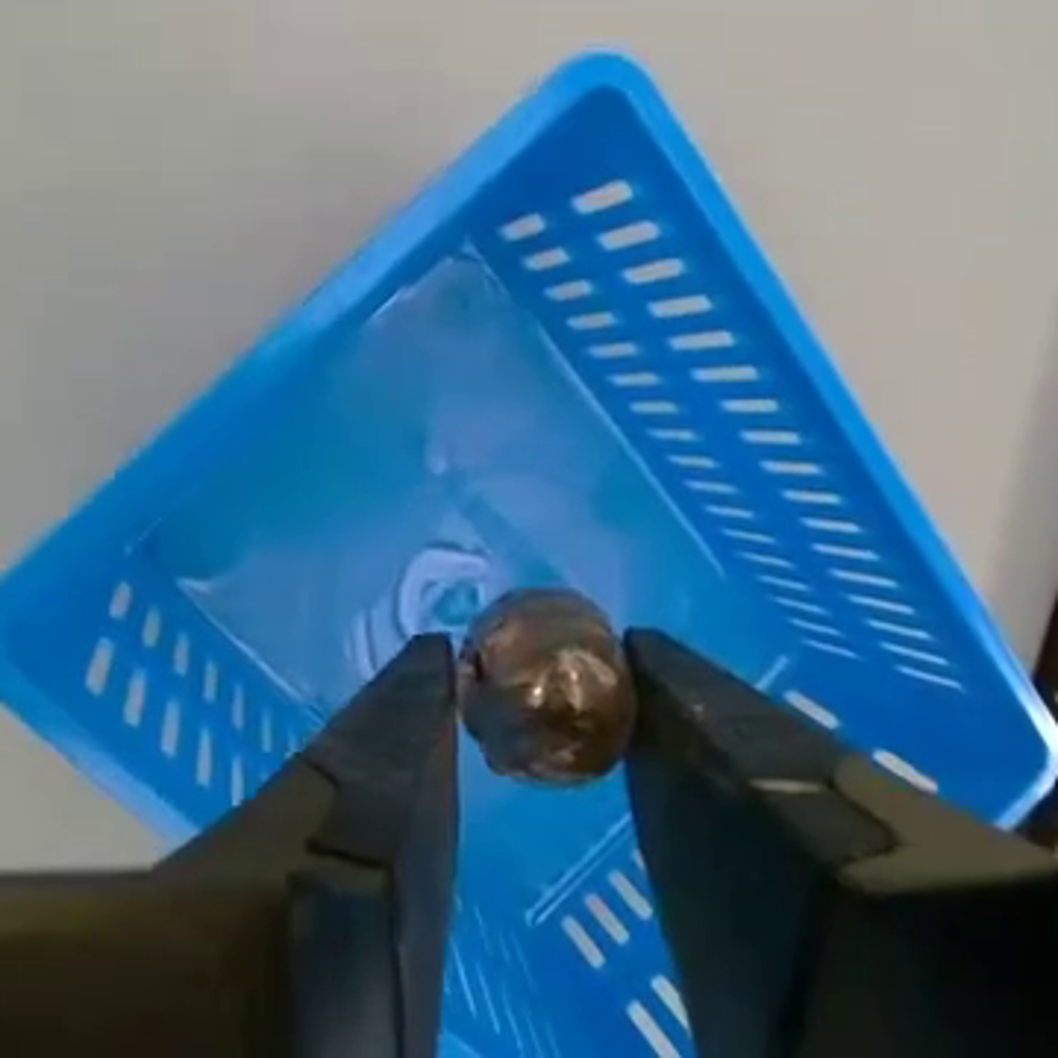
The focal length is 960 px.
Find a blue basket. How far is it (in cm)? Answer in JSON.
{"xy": [683, 351], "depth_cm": 15.8}
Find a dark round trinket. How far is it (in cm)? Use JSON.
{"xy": [539, 686], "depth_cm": 9.4}
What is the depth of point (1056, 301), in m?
0.22
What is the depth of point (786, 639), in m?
0.21
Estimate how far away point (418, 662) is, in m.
0.10
